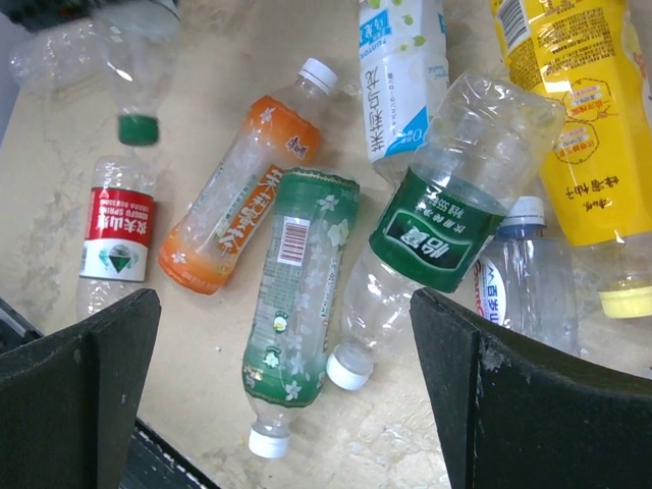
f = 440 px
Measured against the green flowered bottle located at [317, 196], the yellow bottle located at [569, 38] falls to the right in the image.
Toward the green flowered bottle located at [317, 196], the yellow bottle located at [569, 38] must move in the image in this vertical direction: down.
